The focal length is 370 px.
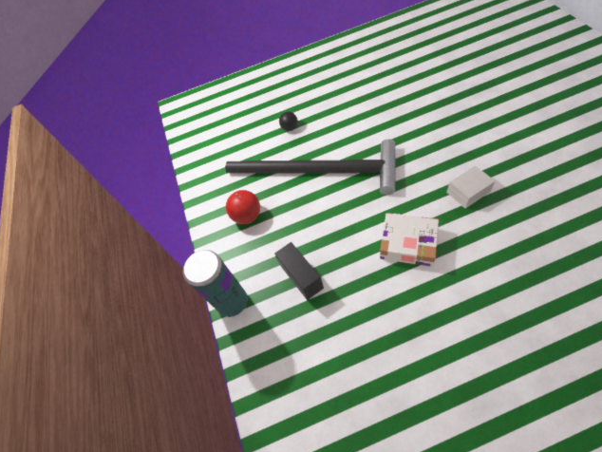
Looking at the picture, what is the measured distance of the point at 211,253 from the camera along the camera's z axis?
0.500 meters

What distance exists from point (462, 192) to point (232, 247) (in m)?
0.400

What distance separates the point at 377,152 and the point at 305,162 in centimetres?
14.2

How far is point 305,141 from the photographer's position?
2.511ft

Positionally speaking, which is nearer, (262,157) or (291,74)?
(262,157)

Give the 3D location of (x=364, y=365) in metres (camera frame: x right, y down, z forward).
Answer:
(0.088, 0.194, 0.523)

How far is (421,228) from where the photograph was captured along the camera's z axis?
587 millimetres

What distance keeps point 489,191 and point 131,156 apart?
2099 mm

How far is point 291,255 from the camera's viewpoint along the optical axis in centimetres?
58.1

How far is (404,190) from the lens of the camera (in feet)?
2.181

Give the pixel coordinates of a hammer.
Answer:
(328,166)

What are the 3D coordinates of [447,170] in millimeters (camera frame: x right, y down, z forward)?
(264, -100, 673)

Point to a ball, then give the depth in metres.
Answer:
[288, 121], 0.757 metres

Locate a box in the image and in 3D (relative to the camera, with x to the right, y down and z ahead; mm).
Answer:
[299, 271], at (-2, 68, 565)

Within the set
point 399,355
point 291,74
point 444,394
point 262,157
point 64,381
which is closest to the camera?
point 444,394

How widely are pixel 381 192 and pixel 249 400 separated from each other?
0.396 metres

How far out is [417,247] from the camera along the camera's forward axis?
1.875ft

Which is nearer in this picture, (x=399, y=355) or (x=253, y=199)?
(x=399, y=355)

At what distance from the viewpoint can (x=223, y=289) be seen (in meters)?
0.513

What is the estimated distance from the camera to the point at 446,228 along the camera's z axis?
61.3cm
